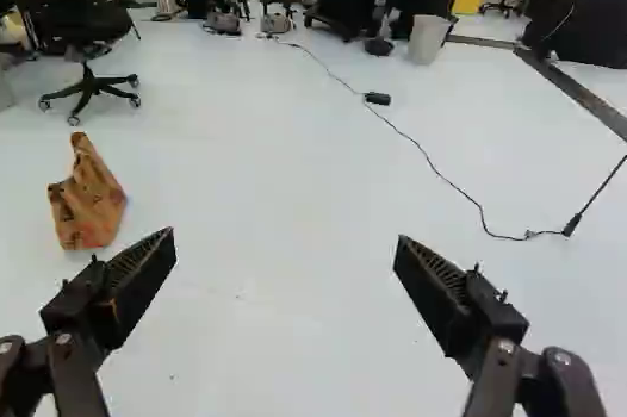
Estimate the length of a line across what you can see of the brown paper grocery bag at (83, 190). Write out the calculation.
Physical span ≈ 30.2 cm
Edges: (48, 198), (119, 183)
Span in the image = sqrt((119 - 48)^2 + (198 - 183)^2) = 73 px
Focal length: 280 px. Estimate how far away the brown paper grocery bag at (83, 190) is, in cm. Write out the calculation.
Depth = focal length * physical span / span in the image = 280 * 30.2 / 73 = 115.8 cm
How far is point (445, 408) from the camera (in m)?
0.779
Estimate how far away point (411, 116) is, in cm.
201.9
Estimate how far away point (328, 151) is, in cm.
168.0
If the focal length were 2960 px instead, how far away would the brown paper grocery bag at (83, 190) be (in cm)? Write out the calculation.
Depth = focal length * physical span / span in the image = 2960 * 30.2 / 73 = 1224.5 cm
